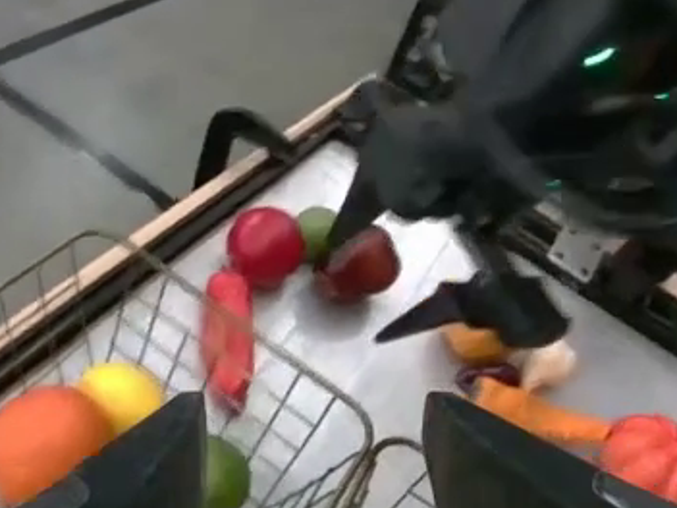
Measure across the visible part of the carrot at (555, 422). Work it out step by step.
Actual size ≈ 12.2 cm
Edge pixels: (473, 391), (603, 440)
Size in the image = √((603 - 473)² + (440 - 391)²) = 139 px
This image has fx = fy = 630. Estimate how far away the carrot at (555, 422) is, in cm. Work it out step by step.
Distance = focal length · actual size / size in the image = 630 · 12.2 / 139 = 55.3 cm
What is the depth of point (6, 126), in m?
1.88
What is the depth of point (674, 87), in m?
0.26
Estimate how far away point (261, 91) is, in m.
2.33
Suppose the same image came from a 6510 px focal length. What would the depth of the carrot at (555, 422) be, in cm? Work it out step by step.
Distance = focal length · actual size / size in the image = 6510 · 12.2 / 139 = 571.4 cm
